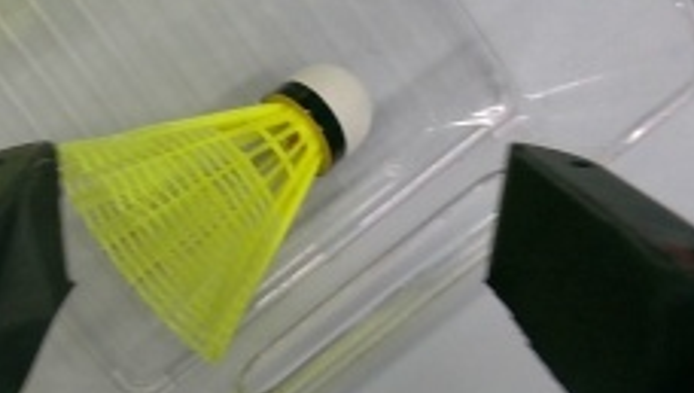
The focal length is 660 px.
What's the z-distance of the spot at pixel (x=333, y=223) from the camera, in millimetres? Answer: ~206 mm
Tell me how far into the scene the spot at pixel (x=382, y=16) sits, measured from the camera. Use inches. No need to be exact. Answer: ~8 in
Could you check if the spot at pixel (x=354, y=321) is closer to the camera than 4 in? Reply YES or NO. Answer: NO
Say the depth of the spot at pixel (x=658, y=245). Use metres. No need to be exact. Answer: ~0.08 m
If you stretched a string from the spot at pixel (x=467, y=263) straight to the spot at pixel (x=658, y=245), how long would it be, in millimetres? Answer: ~135 mm
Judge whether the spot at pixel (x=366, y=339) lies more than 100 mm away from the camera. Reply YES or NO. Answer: YES
